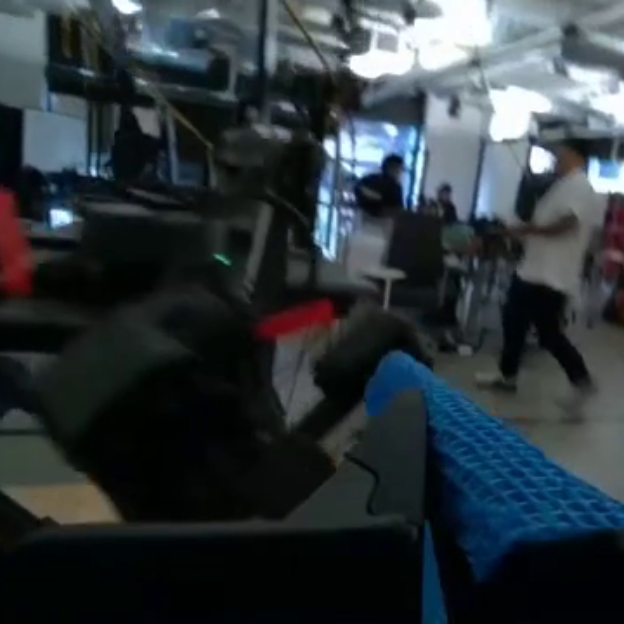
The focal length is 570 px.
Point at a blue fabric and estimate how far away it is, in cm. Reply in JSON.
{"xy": [515, 501], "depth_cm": 6.4}
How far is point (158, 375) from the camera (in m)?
0.18
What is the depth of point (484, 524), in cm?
6.9
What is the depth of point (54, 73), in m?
4.63
